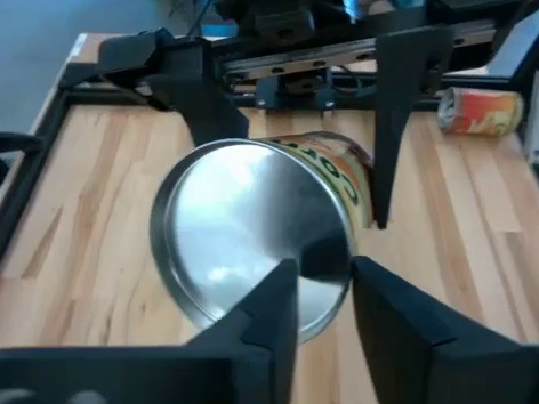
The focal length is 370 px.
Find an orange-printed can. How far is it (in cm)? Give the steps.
Pixel: (476, 112)
Opposite edges: (478, 134), (482, 91)
Size in the image = sqrt((482 - 478)**2 + (134 - 91)**2) = 43 px
Physical size ~ 6.4 cm
Depth = focal length * physical size / size in the image = 370 * 6.4 / 43 = 55.1 cm
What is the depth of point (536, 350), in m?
0.036
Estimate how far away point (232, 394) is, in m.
0.036
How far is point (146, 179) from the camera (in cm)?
52.1
